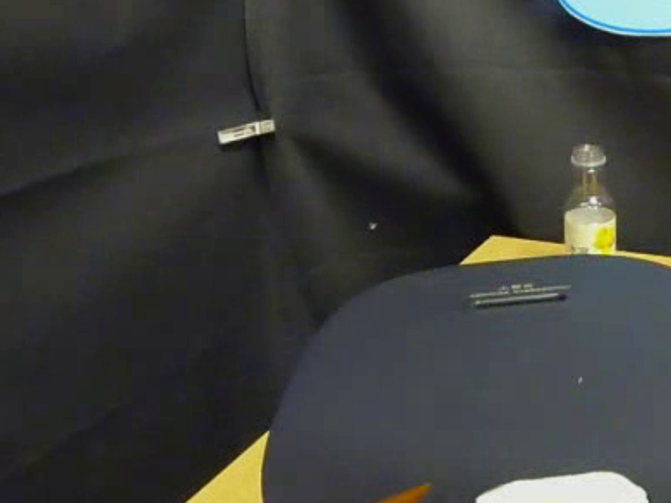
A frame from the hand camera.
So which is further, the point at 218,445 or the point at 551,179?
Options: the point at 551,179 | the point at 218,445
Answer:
the point at 218,445
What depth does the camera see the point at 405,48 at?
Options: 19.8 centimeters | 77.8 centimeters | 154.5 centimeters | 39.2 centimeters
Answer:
77.8 centimeters
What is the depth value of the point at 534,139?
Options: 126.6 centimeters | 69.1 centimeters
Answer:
69.1 centimeters
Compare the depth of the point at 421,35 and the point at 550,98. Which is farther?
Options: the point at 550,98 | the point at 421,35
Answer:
the point at 421,35
